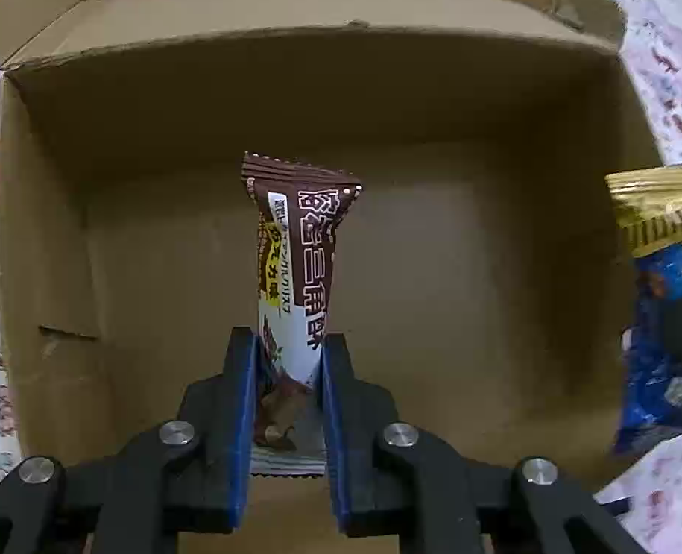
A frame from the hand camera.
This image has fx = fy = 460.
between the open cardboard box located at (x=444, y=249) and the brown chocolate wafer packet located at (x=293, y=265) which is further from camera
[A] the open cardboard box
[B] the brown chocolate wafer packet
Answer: A
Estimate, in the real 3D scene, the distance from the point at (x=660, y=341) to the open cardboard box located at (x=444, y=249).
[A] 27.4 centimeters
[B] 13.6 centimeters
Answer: B
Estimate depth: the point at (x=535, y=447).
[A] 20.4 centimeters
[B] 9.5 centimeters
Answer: A
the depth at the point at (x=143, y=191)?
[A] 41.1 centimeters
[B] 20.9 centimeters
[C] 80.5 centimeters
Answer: B
